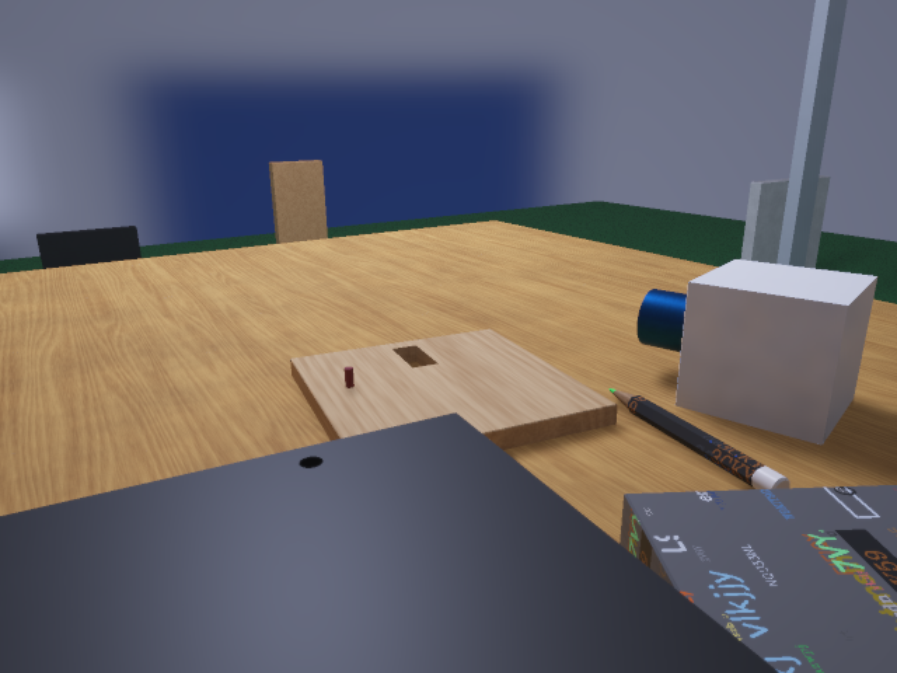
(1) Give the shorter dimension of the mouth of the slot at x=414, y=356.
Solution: 1.7 centimeters.
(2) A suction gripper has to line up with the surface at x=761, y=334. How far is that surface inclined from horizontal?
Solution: 90°.
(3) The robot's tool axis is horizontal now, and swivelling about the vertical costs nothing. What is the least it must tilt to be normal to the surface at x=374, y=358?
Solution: 90°.
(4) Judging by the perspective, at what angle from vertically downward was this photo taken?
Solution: 72°.
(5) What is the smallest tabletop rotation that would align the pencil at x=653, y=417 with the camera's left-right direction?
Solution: 67°.
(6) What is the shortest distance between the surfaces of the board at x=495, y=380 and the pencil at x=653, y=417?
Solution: 1.2 centimeters.
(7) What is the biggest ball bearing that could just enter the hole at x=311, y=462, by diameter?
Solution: 0.7 centimeters.
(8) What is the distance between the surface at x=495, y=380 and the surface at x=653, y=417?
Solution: 8.9 centimeters.
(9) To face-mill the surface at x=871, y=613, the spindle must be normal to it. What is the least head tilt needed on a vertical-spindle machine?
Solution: 0°.
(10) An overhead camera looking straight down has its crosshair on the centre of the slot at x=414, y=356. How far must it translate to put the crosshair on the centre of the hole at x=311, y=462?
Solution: 21.1 centimeters.
